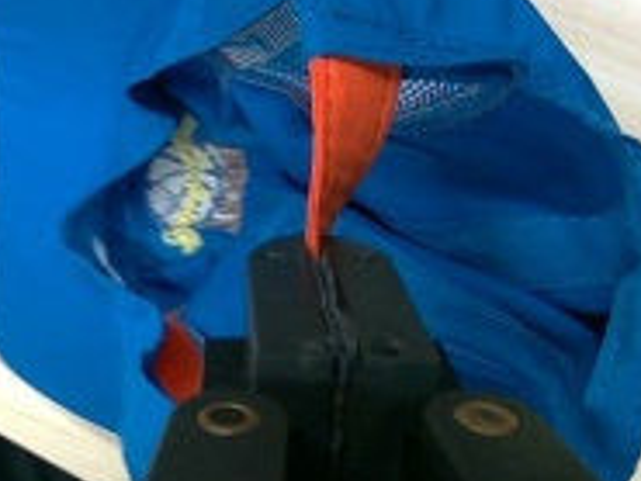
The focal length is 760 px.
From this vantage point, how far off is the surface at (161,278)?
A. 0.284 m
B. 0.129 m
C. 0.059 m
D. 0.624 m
A
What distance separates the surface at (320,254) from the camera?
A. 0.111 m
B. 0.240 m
A
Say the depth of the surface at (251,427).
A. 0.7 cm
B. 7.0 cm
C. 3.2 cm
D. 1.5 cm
B
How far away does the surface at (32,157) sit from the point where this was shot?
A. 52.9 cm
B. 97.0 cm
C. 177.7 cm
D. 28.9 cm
D
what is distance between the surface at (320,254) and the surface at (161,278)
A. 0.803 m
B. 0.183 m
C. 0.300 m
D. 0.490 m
B
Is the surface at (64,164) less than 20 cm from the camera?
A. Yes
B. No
B
